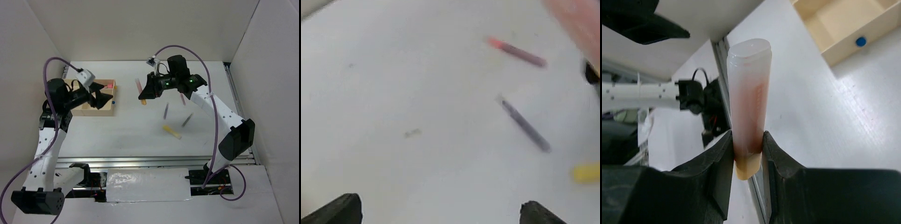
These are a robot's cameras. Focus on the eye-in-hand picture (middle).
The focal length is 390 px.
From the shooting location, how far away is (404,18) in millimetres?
724

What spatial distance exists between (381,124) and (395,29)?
0.675 feet

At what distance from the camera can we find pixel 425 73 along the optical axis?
64.1 centimetres

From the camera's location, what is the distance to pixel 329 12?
741 millimetres

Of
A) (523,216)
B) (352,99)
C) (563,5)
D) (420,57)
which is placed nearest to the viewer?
(523,216)

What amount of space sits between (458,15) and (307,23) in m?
0.270

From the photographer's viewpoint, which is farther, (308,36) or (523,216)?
(308,36)

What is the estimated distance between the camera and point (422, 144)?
557 millimetres

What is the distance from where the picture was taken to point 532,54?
0.658 metres

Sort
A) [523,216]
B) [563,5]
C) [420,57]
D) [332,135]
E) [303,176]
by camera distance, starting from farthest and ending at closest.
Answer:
[420,57]
[332,135]
[303,176]
[563,5]
[523,216]

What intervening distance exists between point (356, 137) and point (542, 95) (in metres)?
0.286

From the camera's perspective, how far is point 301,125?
586 millimetres

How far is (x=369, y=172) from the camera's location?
1.747 feet

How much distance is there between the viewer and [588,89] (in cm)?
60.9

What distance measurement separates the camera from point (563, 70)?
25.00 inches

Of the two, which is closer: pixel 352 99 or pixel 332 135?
pixel 332 135

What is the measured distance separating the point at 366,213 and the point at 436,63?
0.276 meters

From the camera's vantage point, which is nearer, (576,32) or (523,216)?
(523,216)

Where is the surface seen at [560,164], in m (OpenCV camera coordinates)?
(0.151, 0.072, 0.530)

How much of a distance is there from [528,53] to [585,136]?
0.586 ft

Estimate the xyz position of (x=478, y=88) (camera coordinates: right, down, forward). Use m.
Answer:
(0.044, -0.034, 0.618)

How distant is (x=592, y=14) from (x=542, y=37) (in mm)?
484

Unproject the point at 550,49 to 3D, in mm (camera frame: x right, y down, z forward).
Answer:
(166, -103, 665)
